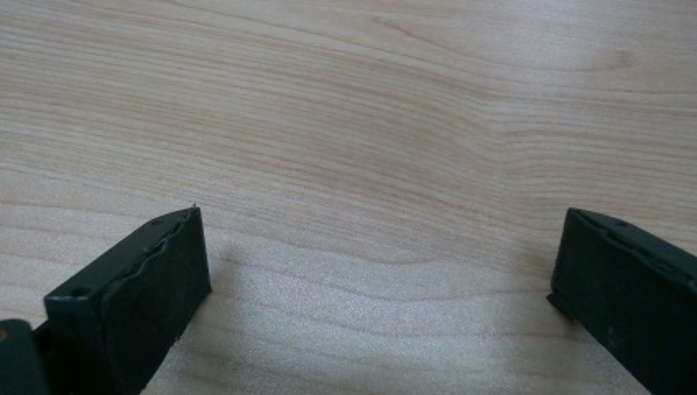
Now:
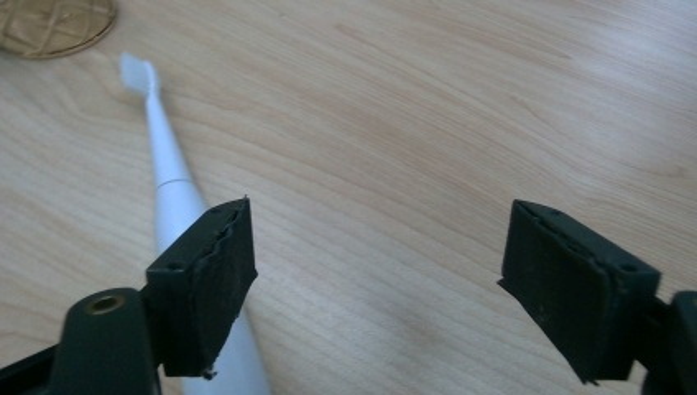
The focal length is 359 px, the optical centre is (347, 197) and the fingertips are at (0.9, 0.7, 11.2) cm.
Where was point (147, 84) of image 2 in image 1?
out of view
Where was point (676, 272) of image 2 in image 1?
[655, 207]
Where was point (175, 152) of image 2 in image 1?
out of view
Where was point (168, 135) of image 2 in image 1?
out of view
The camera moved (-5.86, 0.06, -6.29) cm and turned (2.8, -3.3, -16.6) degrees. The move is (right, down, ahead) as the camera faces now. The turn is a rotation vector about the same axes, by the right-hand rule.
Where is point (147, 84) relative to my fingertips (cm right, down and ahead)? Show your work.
In image 1: out of view, so can't triangulate
Depth by eye ≈ 17.4 cm
Right of the camera = (x - centre x) × depth / focal length = (147 - 347) × 17.4 / 359 = -9.7 cm
Down from the camera = (y - centre y) × depth / focal length = (84 - 197) × 17.4 / 359 = -5.5 cm
From the fingertips = (right, down, depth) - fingertips = (-9.7, -5.5, 17.4) - (0.9, 0.7, 11.2) = (-10.6, -6.2, 6.2) cm
Between the fingers? no
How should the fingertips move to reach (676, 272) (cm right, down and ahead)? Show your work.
In image 1: (655, 207)
Lens distortion: small
Without the rotation = (655, 207) rotated by (-2.8, 3.3, 16.6) degrees = (676, 322)
Shift in y = 322 - 272 = 50 px
Pixels from centre = 322 - 197 = 125 px
Depth = (focal length × move down - pixels from centre × move ahead) / shift = (359 × 0.06 - 125 × (-6.29)) / 50 = (21.54 - (-786.25)) / 50 = 807.79 / 50 = 16.2 cm
Right of the camera ≈ 15.0 cm
Down from the camera ≈ 3.4 cm
From the fingertips = (right, down, depth) - fingertips = (15.0, 3.4, 16.2) - (0.9, 0.7, 11.2) = (14.1, 2.7, 5.0) cm
Between the fingers? no
